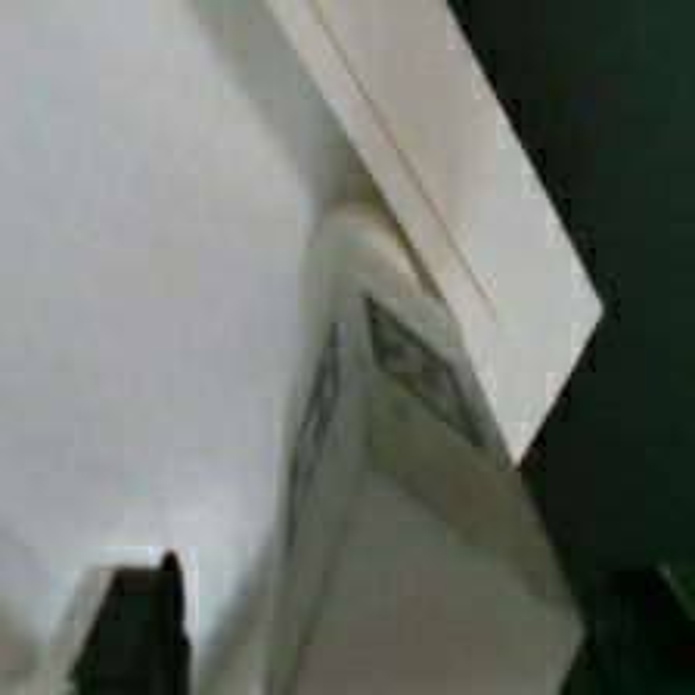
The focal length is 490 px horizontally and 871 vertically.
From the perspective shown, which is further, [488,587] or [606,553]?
[606,553]

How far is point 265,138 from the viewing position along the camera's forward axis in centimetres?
14.0

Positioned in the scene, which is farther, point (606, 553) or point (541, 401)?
point (606, 553)

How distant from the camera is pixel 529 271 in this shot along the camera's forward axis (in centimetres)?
12.7

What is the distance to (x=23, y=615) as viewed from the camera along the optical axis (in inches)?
6.30

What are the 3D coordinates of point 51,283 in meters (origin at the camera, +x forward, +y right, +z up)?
(0.142, -0.087, 0.009)

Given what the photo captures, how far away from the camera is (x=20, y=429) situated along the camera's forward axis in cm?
14.9

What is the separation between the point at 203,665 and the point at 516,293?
124 mm

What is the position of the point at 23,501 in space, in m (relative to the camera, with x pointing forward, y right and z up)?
(0.153, -0.103, -0.028)

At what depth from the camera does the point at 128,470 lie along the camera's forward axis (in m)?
0.15

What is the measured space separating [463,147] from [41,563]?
14.8cm

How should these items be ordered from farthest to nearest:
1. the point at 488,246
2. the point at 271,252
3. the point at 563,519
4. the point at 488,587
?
the point at 563,519
the point at 271,252
the point at 488,246
the point at 488,587

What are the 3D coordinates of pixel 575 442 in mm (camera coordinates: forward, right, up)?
(169, 76, -19)

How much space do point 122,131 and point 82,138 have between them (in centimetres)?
1.1

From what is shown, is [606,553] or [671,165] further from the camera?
[606,553]

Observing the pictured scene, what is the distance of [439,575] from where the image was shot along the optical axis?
60 mm

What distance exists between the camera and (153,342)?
0.15 meters

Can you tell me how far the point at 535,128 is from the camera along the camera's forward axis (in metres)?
0.15

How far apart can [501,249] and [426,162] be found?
24mm

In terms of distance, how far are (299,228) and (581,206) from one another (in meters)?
0.09

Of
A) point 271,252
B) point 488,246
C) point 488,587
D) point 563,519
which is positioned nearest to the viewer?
point 488,587

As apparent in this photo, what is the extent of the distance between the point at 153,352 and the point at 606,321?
144 mm

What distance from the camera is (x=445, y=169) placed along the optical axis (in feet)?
0.39
